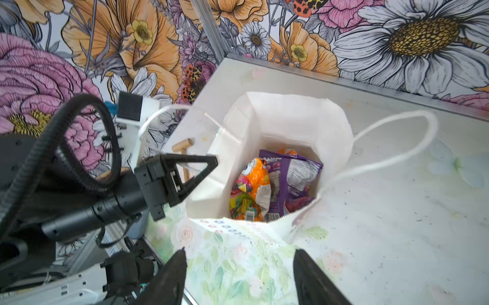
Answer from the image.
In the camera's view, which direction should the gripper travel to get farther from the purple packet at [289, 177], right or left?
left
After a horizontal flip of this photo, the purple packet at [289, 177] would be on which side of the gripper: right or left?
left
